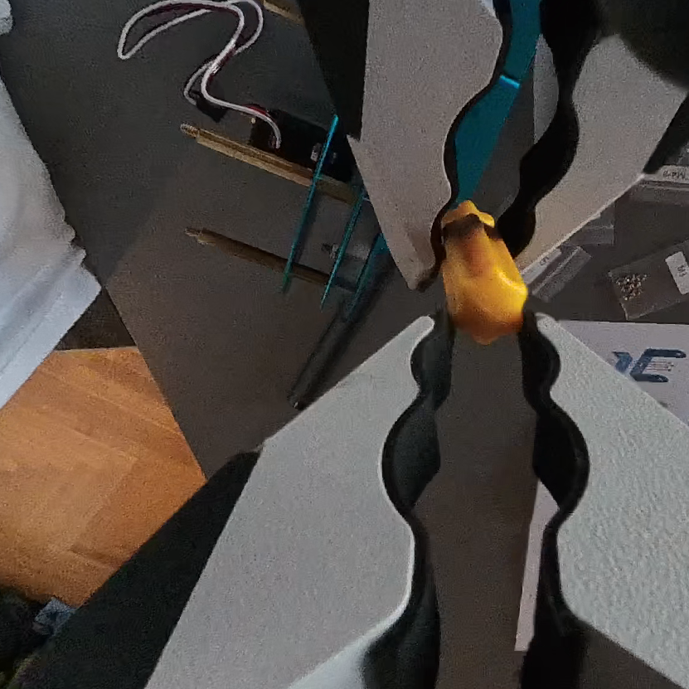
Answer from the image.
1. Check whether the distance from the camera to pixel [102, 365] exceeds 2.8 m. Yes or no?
No.
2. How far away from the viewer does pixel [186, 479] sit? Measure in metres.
Roughly 2.30 m.
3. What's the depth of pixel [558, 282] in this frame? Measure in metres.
Roughly 0.38 m.
